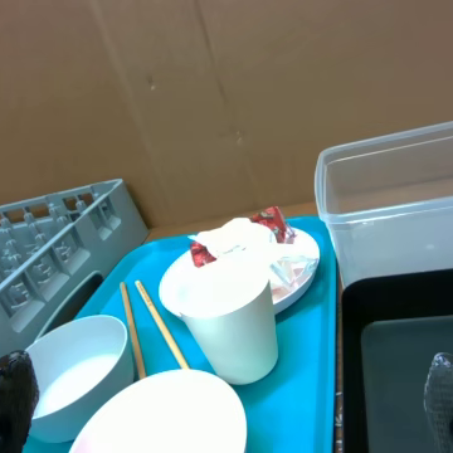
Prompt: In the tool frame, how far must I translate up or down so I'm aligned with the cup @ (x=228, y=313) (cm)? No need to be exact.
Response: It's 11 cm down.

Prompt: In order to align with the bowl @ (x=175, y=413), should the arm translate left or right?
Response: I'm going with left.

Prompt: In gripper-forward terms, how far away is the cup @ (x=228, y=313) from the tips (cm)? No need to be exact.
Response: Roughly 17 cm.

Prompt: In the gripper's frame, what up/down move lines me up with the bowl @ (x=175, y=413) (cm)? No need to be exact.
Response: Move 19 cm down.

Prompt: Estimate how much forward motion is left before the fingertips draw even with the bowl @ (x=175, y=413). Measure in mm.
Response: 150 mm in the pointing direction.

